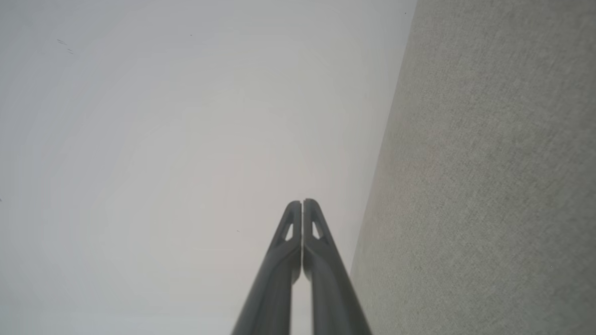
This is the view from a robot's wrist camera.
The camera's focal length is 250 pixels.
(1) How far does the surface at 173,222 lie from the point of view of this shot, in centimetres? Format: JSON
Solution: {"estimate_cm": 73.6}
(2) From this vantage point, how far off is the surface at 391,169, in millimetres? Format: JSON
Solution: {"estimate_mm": 355}
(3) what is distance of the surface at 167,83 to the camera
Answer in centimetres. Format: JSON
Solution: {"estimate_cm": 54.8}
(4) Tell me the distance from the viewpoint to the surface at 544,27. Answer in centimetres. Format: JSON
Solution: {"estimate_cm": 13.2}
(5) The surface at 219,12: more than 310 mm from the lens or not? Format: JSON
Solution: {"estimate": true}
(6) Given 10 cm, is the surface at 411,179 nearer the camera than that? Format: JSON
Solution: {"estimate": false}
